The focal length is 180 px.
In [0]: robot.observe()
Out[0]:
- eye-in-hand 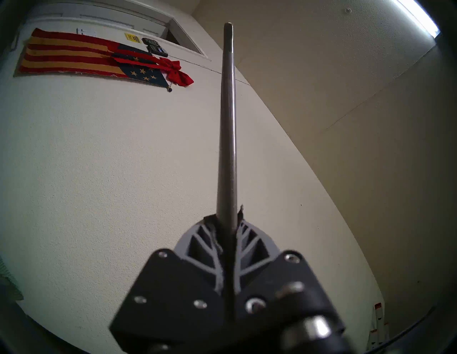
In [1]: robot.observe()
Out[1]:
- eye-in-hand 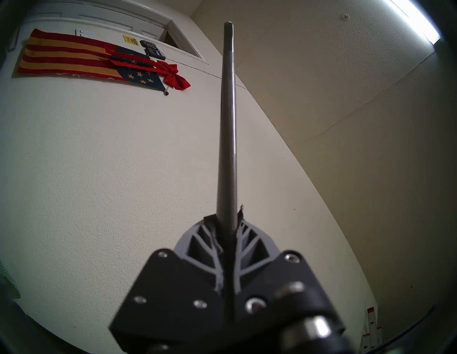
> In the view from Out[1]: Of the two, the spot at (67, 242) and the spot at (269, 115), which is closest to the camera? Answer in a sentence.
Weighing the spot at (67, 242) against the spot at (269, 115) for camera distance, the nearer is the spot at (67, 242).
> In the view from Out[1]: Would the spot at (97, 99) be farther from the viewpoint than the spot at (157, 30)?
No.
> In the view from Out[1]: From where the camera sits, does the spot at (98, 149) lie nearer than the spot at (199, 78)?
Yes.
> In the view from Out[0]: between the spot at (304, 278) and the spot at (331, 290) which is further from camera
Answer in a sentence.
As for the spot at (304, 278) and the spot at (331, 290), the farther away is the spot at (331, 290).
